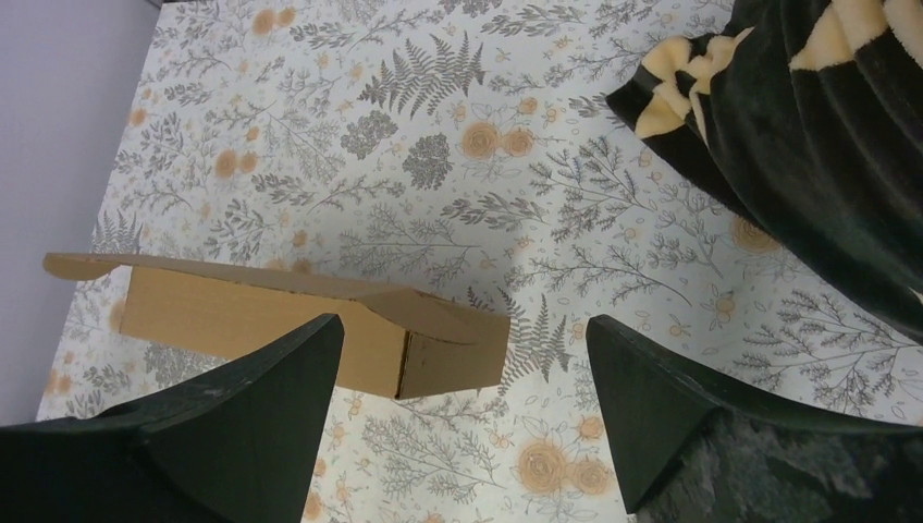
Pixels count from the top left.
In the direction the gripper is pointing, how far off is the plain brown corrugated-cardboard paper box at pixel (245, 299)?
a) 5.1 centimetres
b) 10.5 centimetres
b
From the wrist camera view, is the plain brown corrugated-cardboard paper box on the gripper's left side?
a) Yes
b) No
a
